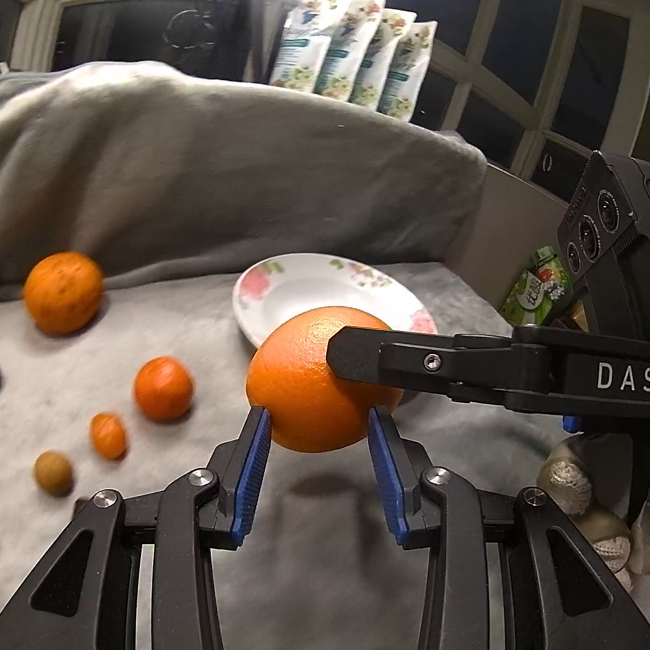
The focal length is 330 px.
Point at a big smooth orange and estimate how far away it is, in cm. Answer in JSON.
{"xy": [319, 412], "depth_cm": 12.1}
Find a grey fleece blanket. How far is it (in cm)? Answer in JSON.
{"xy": [319, 590], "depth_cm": 12.9}
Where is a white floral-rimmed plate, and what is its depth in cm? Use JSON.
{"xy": [283, 287], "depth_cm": 30.7}
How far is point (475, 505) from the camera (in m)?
0.07
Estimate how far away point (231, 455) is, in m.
0.09
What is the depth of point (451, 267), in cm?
54.6
